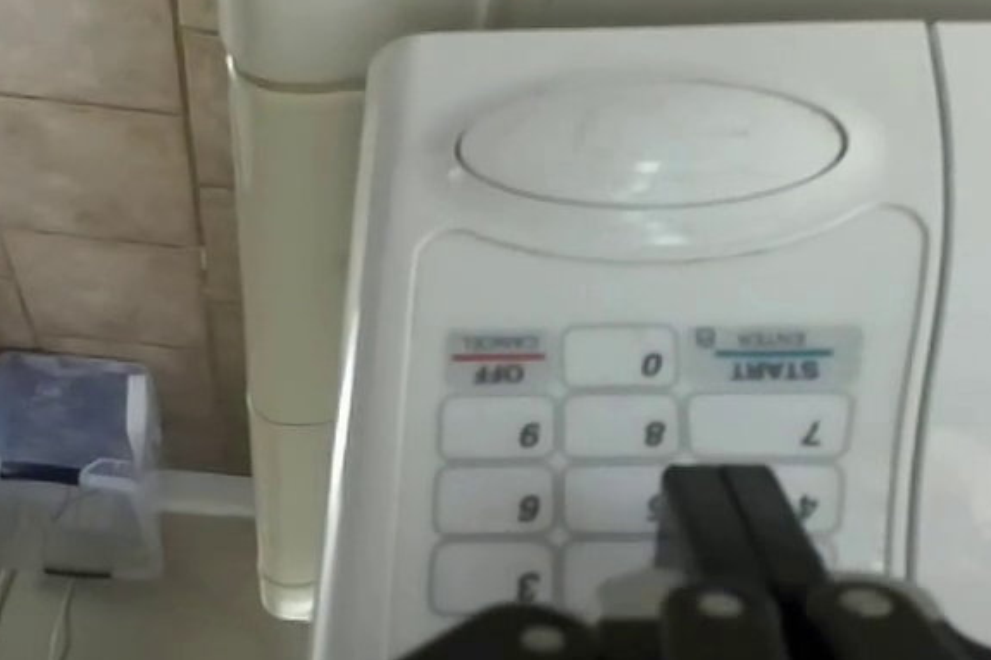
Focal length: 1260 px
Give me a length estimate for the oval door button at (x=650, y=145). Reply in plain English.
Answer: 6.4cm.
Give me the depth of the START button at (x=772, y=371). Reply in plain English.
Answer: Looks like 19.0cm.
